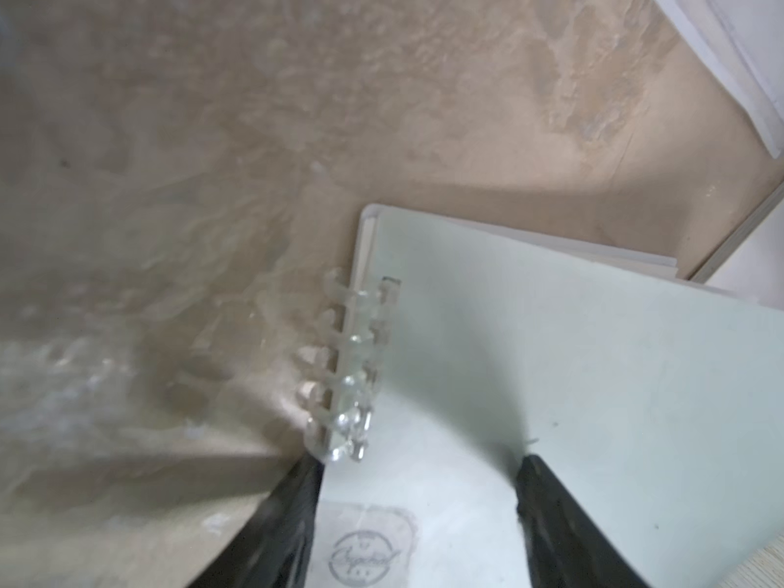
| end effector lateral offset to the small notebook | 9.4 cm to the right. |
| remaining TCP advance to the small notebook | 2.3 cm. |
